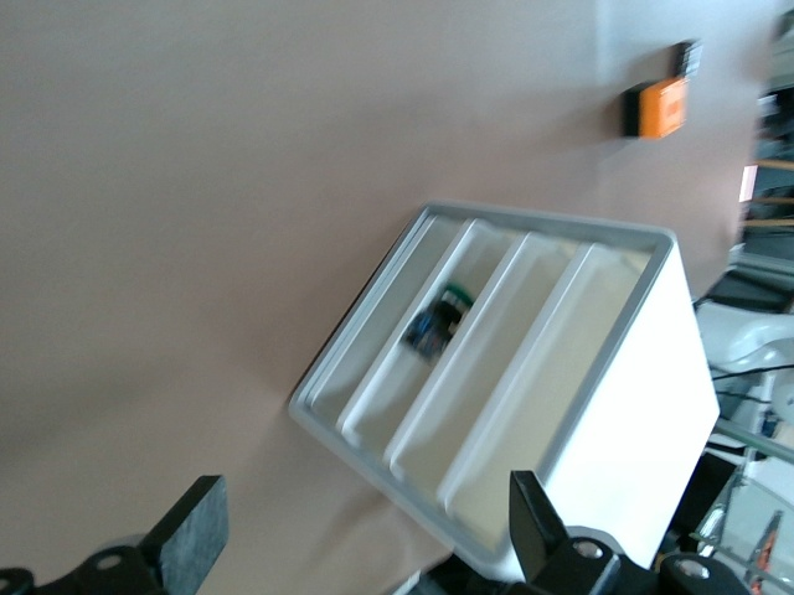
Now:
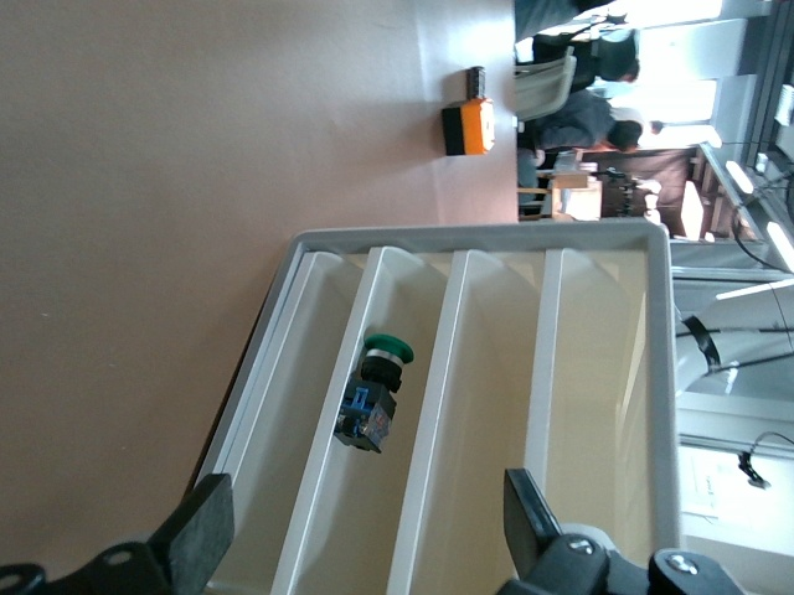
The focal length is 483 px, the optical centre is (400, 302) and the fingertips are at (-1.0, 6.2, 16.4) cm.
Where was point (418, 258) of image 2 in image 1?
[497, 233]
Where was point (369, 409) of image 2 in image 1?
[426, 329]
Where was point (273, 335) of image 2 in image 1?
[388, 274]
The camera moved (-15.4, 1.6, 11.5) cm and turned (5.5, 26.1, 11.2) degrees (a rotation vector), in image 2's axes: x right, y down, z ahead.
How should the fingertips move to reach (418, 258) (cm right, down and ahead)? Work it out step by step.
Same point in image 1: (497, 233)
Lens distortion: small
With the camera's turn undone = (497, 233) rotated by (-5.5, -26.1, -11.2) degrees = (263, 284)
Parallax in x = 263 − 418 = -155 px
Pixels from centre = 263 − 400 = -137 px
Depth = (focal length × move right − pixels from centre × move ahead) / parallax = (483 × (-15.4) − (-137) × 11.5) / (-155) = (-7438.2 − (-1575.5)) / (-155) = -5862.7 / (-155) = 37.8 cm
Right of the camera = (x − centre x) × depth / focal length = (418 − 400) × 37.8 / 483 = 1.4 cm
Down from the camera = (y − centre y) × depth / focal length = (258 − 302) × 37.8 / 483 = -3.4 cm
From the fingertips = (right, down, depth) − fingertips = (1.4, -3.4, 37.8) − (-1.0, 6.2, 16.4) = (2.4, -9.6, 21.4) cm
Between the fingers? no
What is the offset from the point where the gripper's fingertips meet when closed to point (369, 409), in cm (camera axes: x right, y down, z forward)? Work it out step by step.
Same point in image 1: (426, 329)
Lens distortion: small
With the camera's turn undone = (426, 329) rotated by (-5.5, -26.1, -11.2) degrees = (206, 398)
Parallax in x = 206 − 369 = -163 px
Pixels from centre = 206 − 400 = -194 px
Depth = (focal length × move right − pixels from centre × move ahead) / parallax = (483 × (-15.4) − (-194) × 11.5) / (-163) = (-7438.2 − (-2231)) / (-163) = -5207.2 / (-163) = 31.9 cm
Right of the camera = (x − centre x) × depth / focal length = (369 − 400) × 31.9 / 483 = -2.0 cm
Down from the camera = (y − centre y) × depth / focal length = (409 − 302) × 31.9 / 483 = 7.1 cm
From the fingertips = (right, down, depth) − fingertips = (-2.0, 7.1, 31.9) − (-1.0, 6.2, 16.4) = (-1.0, 0.9, 15.5) cm
Between the fingers? no
